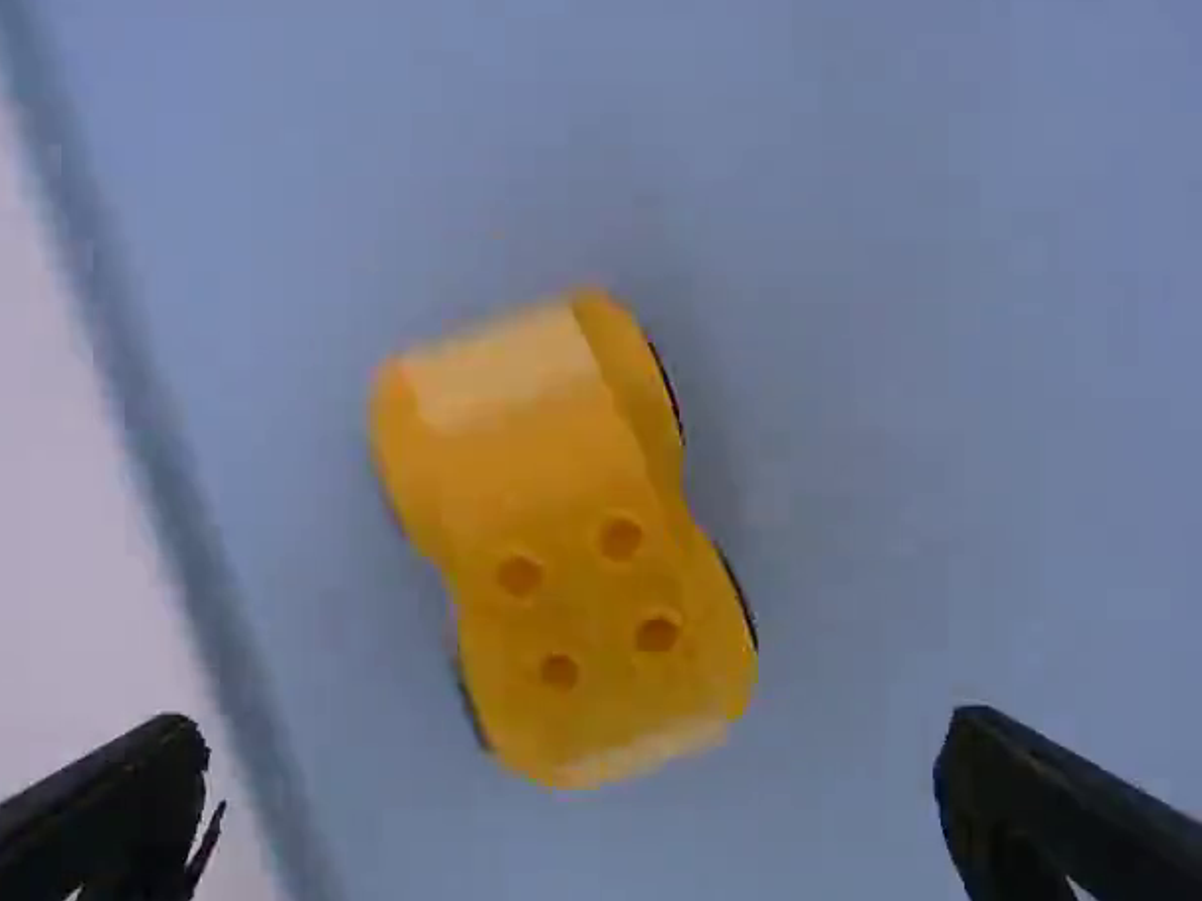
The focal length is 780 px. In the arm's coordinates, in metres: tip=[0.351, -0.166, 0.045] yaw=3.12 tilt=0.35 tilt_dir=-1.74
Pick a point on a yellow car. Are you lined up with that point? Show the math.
Yellow car: pixel (525, 432)
Going straight down, the gripper lands at: (558, 587)
Offset right in the image ~ -0.005 m
Offset up in the image ~ 0.039 m
Image right, in the arm's axes = (cos(yaw), sin(yaw)) = (cos(3.12), sin(3.12)) = (-1.000, 0.022)
Image up, in the arm's axes = (-sin(yaw), cos(yaw)) = (-0.022, -1.000)
Move = offset right * image right + offset up * image up = -0.005 * (-1.000, 0.022) + 0.039 * (-0.022, -1.000) = (0.004, -0.039) m
Target = tip + move = (0.351, -0.166) + (0.004, -0.039) = (0.355, -0.205) m
Distance to move = sqrt(0.004**2 + (-0.039)**2) = 0.039 m
Lined up (within 0.02 m)? 0.039 >= 0.02, so no
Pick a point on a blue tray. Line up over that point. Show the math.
Blue tray: pixel (896, 218)
Going straight down, the gripper lands at: (558, 587)
Offset right in the image ~ 0.075 m
Offset up in the image ~ 0.081 m
Image right, in the arm's axes = (cos(yaw), sin(yaw)) = (cos(3.12), sin(3.12)) = (-1.000, 0.022)
Image up, in the arm's axes = (-sin(yaw), cos(yaw)) = (-0.022, -1.000)
Move = offset right * image right + offset up * image up = 0.075 * (-1.000, 0.022) + 0.081 * (-0.022, -1.000) = (-0.077, -0.079) m
Target = tip + move = (0.351, -0.166) + (-0.077, -0.079) = (0.274, -0.245) m
Distance to move = sqrt((-0.077)**2 + (-0.079)**2) = 0.110 m
Lined up already (within 0.02 m)? 0.110 >= 0.02, so no
